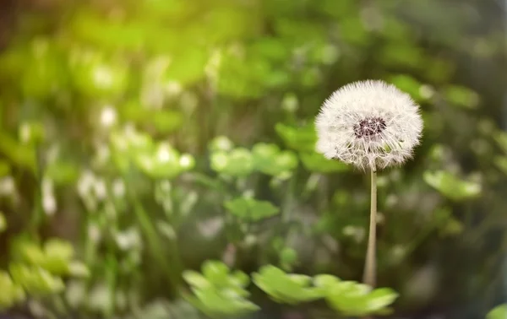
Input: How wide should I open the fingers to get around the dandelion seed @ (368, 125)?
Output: ~4.3cm.
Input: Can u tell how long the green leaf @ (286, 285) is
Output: ~3.1cm.
